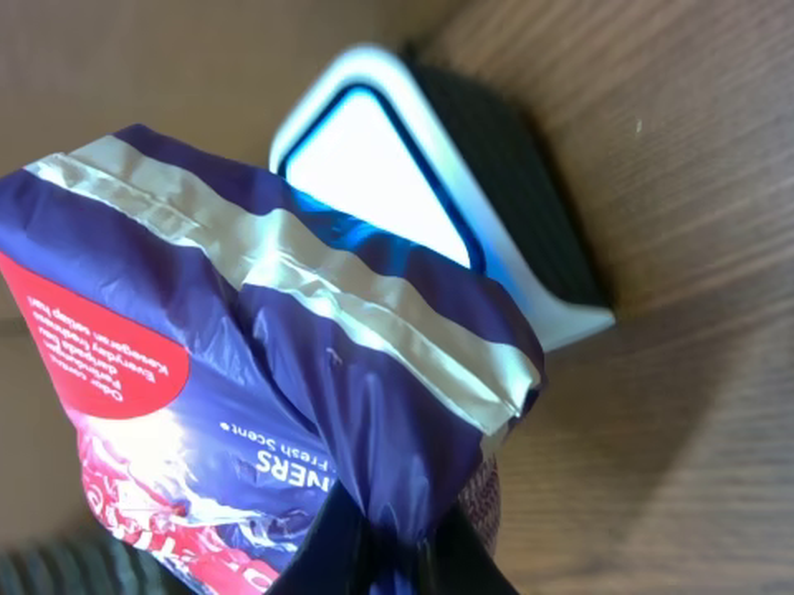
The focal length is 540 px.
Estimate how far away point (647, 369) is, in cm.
20.2
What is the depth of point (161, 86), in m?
0.262
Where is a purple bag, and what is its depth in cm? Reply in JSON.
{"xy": [295, 369], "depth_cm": 9.0}
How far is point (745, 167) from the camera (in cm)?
17.2
